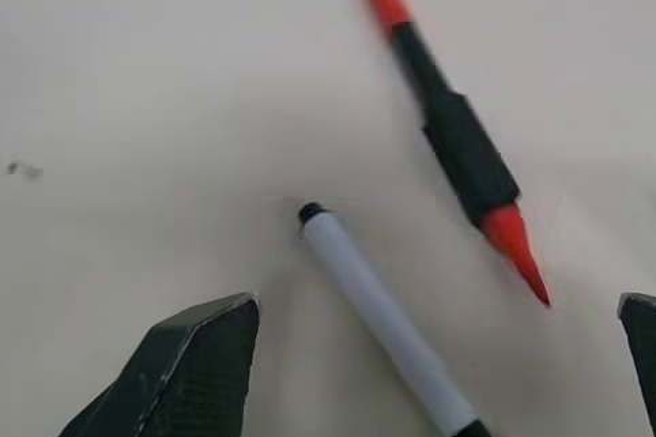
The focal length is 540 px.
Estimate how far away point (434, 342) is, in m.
0.13
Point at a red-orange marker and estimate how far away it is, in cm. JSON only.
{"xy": [478, 173], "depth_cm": 15.1}
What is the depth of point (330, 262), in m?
0.14
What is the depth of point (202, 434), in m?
0.07
